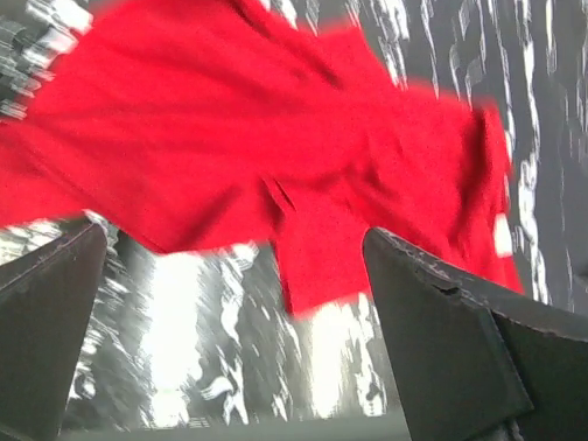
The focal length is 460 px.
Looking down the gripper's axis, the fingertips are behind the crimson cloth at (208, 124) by 19 centimeters.
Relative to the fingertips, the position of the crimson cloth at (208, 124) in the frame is higher.
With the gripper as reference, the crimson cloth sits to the left.
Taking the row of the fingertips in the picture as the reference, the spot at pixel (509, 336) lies below it.
